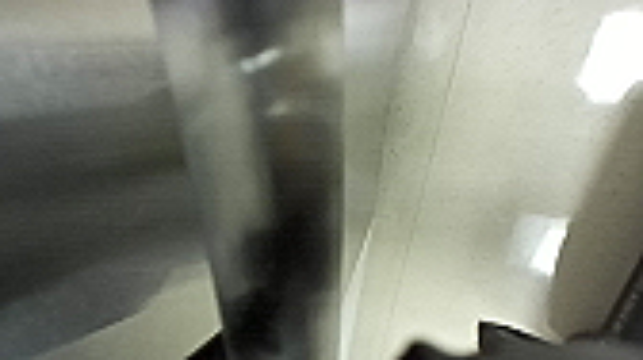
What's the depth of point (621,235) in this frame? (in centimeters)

74.7cm

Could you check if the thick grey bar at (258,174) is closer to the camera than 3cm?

no

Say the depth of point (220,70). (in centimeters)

5.7cm

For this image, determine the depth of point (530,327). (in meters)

0.870m

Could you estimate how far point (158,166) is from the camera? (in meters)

0.134m

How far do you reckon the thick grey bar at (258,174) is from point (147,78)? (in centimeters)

7.7cm

